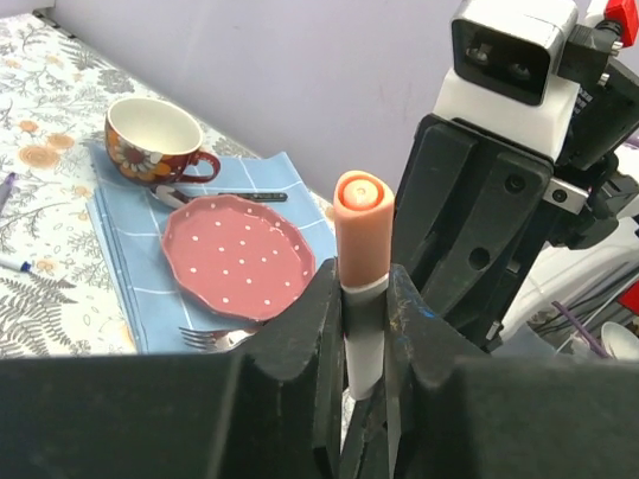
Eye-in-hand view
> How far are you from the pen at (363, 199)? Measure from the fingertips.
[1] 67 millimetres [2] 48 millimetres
[2]
